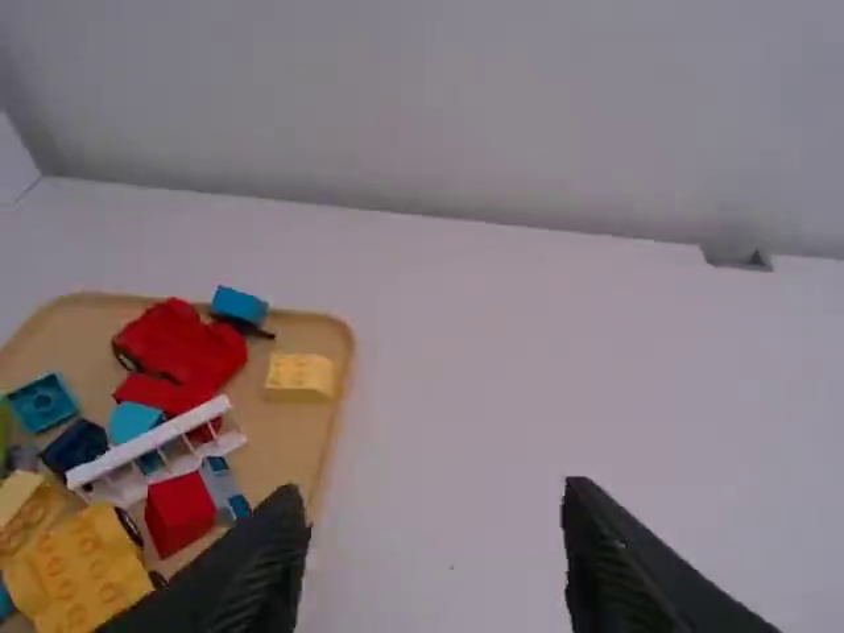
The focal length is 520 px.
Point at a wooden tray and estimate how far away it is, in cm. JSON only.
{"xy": [332, 397], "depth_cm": 38.5}
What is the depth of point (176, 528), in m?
0.294
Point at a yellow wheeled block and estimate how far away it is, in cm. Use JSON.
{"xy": [83, 571], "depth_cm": 27.6}
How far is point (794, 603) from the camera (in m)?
0.304
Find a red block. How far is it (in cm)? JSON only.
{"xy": [180, 512], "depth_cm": 29.8}
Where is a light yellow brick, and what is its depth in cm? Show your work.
Location: (301, 376)
Endpoints: (267, 376), (334, 376)
Span in pixels = 334 - 267 = 67 px
Actual span ≈ 4.9 cm
Distance = focal length × actual span / span in pixels = 520 × 4.9 / 67 = 38.0 cm
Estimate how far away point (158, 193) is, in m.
0.559
